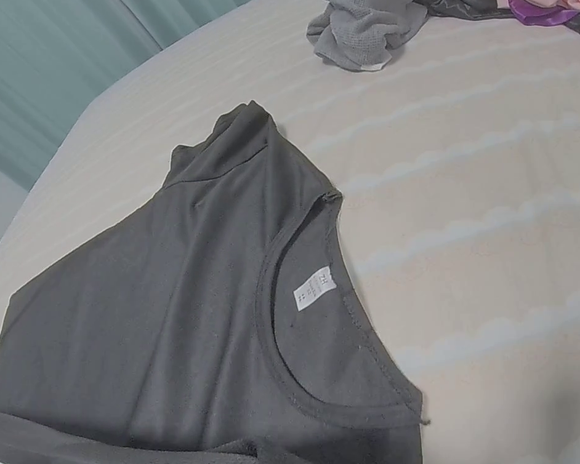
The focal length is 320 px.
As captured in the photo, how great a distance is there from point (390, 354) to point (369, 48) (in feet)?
1.13

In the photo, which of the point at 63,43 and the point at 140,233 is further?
the point at 63,43

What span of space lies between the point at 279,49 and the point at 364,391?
587 mm

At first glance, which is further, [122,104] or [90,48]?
[90,48]

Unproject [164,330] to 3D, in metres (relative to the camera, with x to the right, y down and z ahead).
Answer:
(-0.107, 0.081, 0.249)

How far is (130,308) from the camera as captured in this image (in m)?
0.29

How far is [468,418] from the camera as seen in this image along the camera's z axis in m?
0.14

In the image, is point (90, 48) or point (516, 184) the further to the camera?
point (90, 48)

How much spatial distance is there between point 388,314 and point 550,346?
0.324ft

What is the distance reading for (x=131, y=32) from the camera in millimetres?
1402

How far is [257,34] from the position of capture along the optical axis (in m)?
0.70

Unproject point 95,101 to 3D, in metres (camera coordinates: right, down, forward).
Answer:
(-0.844, -0.627, 1.280)

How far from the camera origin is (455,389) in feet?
0.50

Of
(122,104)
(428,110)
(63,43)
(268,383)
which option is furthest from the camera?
(63,43)

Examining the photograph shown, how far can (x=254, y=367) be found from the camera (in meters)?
0.20

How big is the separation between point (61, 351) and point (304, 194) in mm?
327

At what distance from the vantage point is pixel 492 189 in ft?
0.73

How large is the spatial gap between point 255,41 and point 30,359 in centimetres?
72.7

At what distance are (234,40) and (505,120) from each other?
694mm

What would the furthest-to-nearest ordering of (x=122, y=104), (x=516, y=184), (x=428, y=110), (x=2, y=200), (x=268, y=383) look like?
(x=2, y=200) > (x=122, y=104) > (x=428, y=110) > (x=516, y=184) > (x=268, y=383)

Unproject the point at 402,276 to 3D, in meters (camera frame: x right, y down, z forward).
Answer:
(0.076, 0.027, 0.208)

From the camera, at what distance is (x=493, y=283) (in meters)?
0.18

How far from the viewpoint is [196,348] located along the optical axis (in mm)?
230
